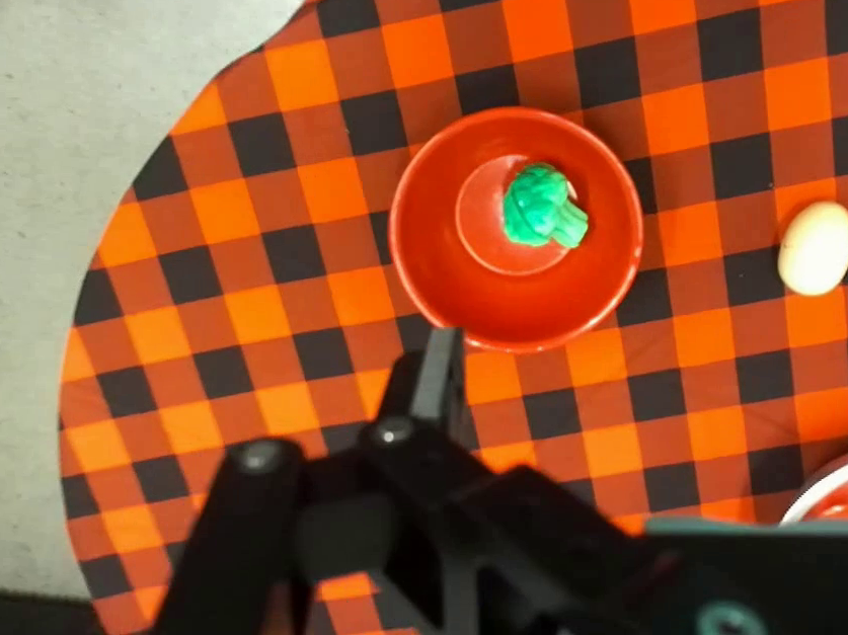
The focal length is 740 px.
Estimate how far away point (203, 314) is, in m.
0.58
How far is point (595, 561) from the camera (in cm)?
8.4
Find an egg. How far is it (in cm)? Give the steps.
Pixel: (818, 249)
Edges: (801, 295), (833, 201)
Span in the image = √((833 − 801)² + (295 − 201)²) = 99 px
True span ≈ 6.9 cm
Depth = focal length × true span ÷ span in the image = 740 × 6.9 ÷ 99 = 51.6 cm
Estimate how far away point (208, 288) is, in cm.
57.4
